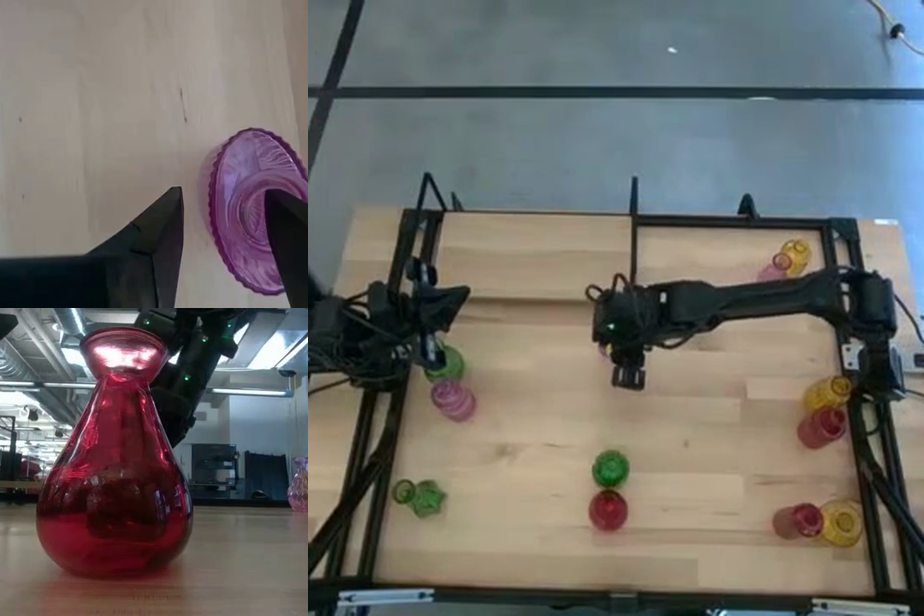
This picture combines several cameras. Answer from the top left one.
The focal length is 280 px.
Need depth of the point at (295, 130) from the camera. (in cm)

16.8 cm.

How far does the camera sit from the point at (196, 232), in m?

0.169 m.

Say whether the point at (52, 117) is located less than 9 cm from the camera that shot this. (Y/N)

N.

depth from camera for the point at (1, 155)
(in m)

0.185 m.

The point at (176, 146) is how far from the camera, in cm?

17.5 cm.

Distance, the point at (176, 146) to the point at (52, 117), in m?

0.078 m.

